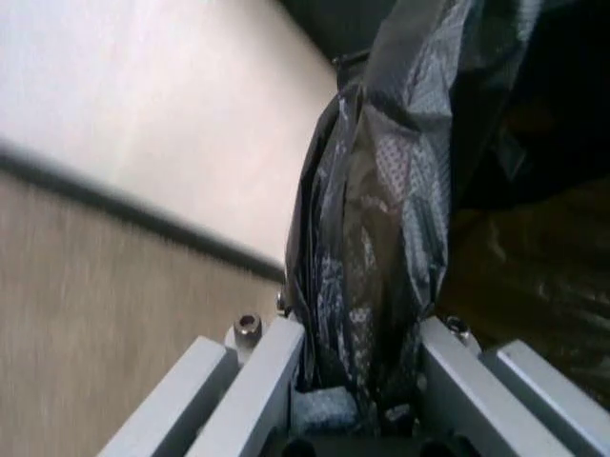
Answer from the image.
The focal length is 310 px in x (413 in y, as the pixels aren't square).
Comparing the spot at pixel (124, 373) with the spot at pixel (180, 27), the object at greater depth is the spot at pixel (124, 373).
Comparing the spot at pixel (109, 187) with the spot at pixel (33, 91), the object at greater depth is the spot at pixel (109, 187).
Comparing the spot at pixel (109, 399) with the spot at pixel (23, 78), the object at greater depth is the spot at pixel (109, 399).
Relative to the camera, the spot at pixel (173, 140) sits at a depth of 460 mm.
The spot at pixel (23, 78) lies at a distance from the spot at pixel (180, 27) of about 201 mm.
